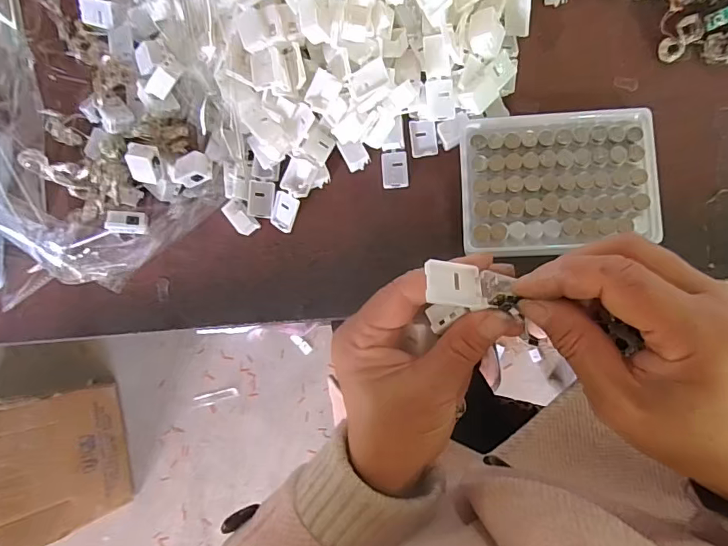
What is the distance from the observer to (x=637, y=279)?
0.563 feet

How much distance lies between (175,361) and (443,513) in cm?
99.8

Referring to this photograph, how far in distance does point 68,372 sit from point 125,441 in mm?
281

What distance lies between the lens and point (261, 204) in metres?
0.380

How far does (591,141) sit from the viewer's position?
1.020 feet

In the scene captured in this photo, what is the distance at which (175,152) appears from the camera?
14.76 inches

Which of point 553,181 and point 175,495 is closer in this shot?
point 553,181

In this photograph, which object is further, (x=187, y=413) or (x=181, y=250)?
(x=187, y=413)

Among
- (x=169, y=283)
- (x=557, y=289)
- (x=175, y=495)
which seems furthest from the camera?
(x=175, y=495)

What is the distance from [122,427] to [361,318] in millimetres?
1110

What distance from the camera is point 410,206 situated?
14.26 inches

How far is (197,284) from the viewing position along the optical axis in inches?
15.22

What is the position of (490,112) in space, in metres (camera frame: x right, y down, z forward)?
(0.097, -0.121, 0.353)

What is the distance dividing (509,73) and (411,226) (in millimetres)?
133

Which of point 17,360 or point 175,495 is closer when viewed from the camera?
point 175,495

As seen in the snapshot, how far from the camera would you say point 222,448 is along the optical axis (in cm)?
111.0

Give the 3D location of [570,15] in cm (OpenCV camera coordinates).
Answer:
(15.9, -19.7, 35.2)

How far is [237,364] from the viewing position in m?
1.120

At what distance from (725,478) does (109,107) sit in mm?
440

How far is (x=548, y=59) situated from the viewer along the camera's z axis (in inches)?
13.88

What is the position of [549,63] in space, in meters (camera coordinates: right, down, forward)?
(0.142, -0.160, 0.352)

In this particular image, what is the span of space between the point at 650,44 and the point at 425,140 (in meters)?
0.182

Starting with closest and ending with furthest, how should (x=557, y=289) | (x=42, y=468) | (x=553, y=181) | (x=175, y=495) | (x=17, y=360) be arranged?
(x=557, y=289)
(x=553, y=181)
(x=42, y=468)
(x=175, y=495)
(x=17, y=360)
